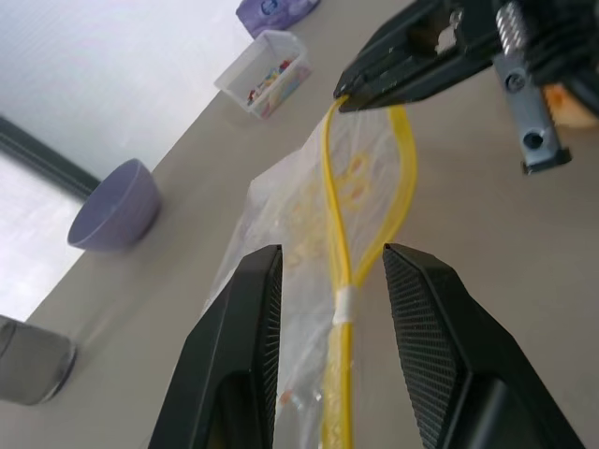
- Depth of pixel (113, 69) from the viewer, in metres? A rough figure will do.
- 0.73 m
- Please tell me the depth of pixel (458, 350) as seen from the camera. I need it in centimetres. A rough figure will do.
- 6 cm
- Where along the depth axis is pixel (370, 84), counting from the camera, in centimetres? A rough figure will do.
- 18 cm
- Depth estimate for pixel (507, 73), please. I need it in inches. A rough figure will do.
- 5 in
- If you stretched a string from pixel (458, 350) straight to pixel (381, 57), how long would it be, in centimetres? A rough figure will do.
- 14 cm
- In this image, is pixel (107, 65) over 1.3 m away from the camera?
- no
